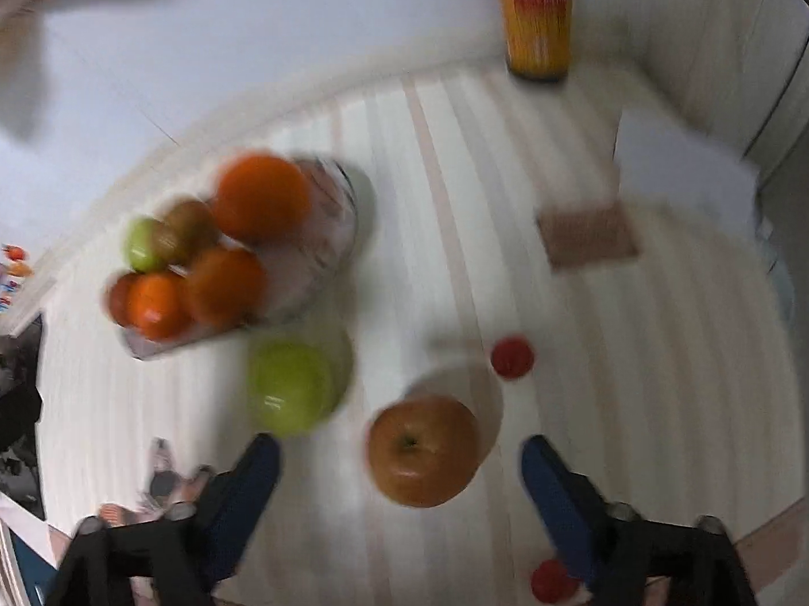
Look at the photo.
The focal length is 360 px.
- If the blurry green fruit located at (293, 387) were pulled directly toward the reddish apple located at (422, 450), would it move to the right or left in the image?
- right
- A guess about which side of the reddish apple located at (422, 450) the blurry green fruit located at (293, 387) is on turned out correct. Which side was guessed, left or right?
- left
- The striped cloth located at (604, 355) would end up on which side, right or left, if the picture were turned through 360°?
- right
